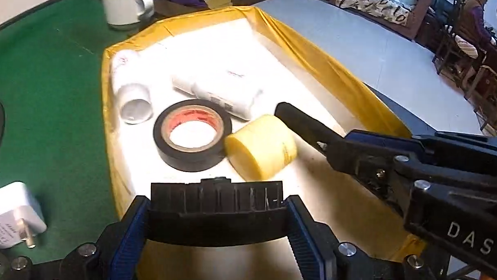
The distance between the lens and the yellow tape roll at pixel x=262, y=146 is 6.1 inches.
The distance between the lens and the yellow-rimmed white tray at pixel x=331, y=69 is 8.0 inches.
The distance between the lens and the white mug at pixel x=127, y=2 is 12.5 inches.
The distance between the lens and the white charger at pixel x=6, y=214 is 4.5 inches.
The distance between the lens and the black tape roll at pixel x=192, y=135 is 7.7 inches.
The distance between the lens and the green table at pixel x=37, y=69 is 11.1 inches.
